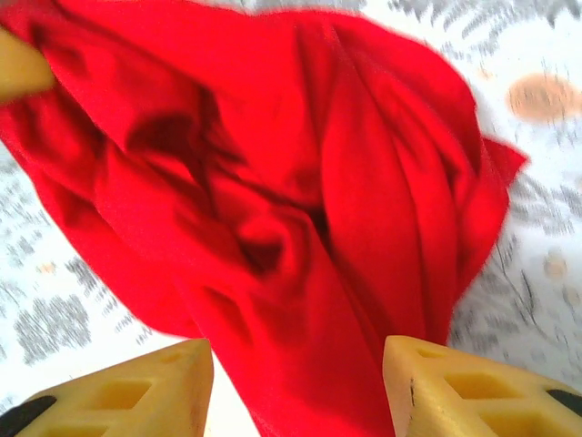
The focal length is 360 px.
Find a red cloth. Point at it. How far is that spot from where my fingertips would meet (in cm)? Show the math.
Where the fingertips would meet: at (298, 353), depth ≈ 9.3 cm
Red cloth: at (282, 182), depth ≈ 20.9 cm
Forward = object depth - fingertip depth = 20.9 - 9.3 = 11.6 cm
Right of the fingertips ≈ -0.8 cm
Down from the fingertips ≈ -5.7 cm
Distance = sqrt(forward^2 + right^2 + down^2) = sqrt(11.6^2 + (-0.8)^2 + (-5.7)^2) = 12.9 cm
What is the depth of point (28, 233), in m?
0.319
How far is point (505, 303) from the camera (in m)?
0.212
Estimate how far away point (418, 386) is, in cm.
7.0
